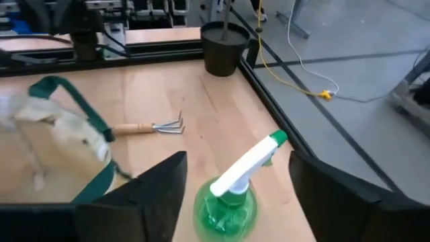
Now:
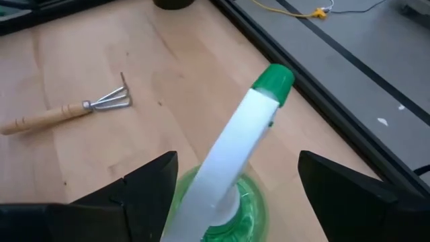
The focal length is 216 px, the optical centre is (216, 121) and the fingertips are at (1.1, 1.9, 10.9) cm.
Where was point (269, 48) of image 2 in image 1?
[279, 117]
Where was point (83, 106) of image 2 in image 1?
[151, 126]
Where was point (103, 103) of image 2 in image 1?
[164, 128]
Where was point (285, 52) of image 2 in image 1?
[290, 123]
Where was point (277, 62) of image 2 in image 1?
[284, 129]
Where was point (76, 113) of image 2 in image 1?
[145, 130]
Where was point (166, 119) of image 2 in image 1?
[203, 148]
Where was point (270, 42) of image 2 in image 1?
[281, 114]
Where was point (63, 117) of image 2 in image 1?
[137, 131]
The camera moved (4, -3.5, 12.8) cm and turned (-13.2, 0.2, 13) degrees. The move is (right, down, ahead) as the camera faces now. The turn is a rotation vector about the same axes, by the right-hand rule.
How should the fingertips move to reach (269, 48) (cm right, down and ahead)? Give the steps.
Match in image 1: (279, 117)
Lens distortion: small
Without the rotation = (279, 117) rotated by (13.2, -0.2, -13) degrees = (272, 52)
Disparity in y = 52 − 48 = 4 px, too small to triangulate
Depth ≈ 30.6 cm
Right of the camera ≈ 7.5 cm
Down from the camera ≈ -10.5 cm
From the fingertips = (right, down, depth) − fingertips = (7.5, -10.5, 30.6) − (1.1, 1.9, 10.9) = (6.4, -12.4, 19.7) cm
Between the fingers? no
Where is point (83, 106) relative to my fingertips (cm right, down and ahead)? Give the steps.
Match in image 1: (151, 126)
Lens distortion: small
Without the rotation = (151, 126) rotated by (13.2, -0.2, -13) degrees = (146, 91)
Disparity in x = 146 − 83 = 63 px
Pixels from centre = 146 − 216 = -70 px
Depth = (focal length × move right − pixels from centre × move ahead) ÷ disparity = (216 × 4 − (-70) × 12.8) ÷ 63 = (864 − (-896)) ÷ 63 = 1760 ÷ 63 = 27.9 cm
Right of the camera = (x − centre x) × depth ÷ focal length = (83 − 216) × 27.9 ÷ 216 = -17.2 cm
Down from the camera = (y − centre y) × depth ÷ focal length = (106 − 121) × 27.9 ÷ 216 = -1.9 cm
From the fingertips = (right, down, depth) − fingertips = (-17.2, -1.9, 27.9) − (1.1, 1.9, 10.9) = (-18.3, -3.8, 17.0) cm
Between the fingers? no
